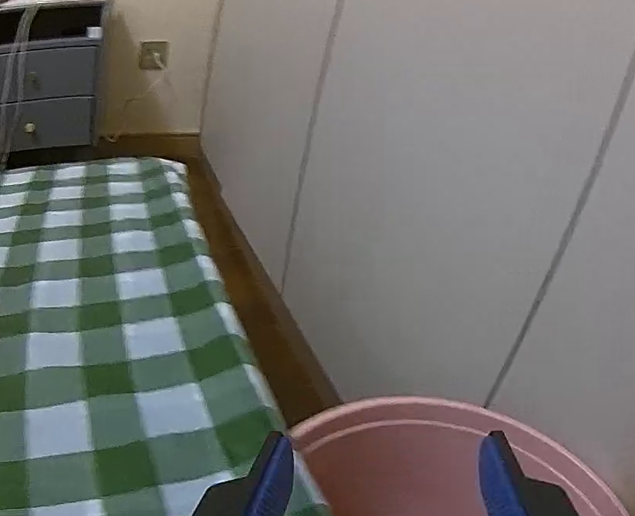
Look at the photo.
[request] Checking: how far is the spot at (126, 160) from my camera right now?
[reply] 50.1 cm
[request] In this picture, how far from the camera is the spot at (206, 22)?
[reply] 133.3 cm
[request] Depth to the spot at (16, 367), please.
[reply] 21.7 cm
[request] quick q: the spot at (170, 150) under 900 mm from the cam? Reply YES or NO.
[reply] NO
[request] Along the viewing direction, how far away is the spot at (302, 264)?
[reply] 70.8 cm
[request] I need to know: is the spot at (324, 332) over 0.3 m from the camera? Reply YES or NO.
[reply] YES
